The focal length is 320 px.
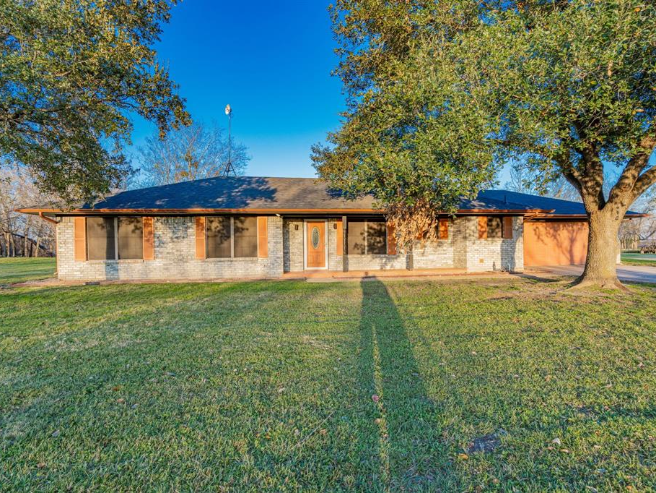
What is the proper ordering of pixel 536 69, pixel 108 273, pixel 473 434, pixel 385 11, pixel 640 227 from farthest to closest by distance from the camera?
1. pixel 640 227
2. pixel 108 273
3. pixel 385 11
4. pixel 536 69
5. pixel 473 434

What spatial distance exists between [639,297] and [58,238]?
1660 cm

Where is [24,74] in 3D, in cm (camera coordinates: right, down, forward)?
(-492, -280, 529)

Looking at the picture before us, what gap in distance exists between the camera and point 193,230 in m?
11.3

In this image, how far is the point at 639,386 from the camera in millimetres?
2903

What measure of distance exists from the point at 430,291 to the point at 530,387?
528 centimetres

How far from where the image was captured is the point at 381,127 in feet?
22.4

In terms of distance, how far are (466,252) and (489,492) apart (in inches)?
452

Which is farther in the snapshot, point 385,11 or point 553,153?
point 385,11

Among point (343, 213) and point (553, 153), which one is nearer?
point (553, 153)

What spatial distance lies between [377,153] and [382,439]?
5593mm

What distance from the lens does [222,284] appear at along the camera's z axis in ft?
32.7

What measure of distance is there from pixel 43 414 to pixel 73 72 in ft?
20.3

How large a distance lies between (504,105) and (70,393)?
24.8 feet

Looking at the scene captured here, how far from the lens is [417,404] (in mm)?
2706

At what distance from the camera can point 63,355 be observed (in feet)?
13.4

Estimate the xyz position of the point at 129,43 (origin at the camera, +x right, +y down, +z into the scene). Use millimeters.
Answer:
(-4163, -4275, 6790)

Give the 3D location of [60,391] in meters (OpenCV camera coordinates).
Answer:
(-2.52, 1.37, 3.08)

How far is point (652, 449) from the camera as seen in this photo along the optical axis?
6.73ft

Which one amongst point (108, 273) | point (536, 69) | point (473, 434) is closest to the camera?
point (473, 434)

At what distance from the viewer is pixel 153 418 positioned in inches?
101

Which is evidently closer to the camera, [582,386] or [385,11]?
[582,386]

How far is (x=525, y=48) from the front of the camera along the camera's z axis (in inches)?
207
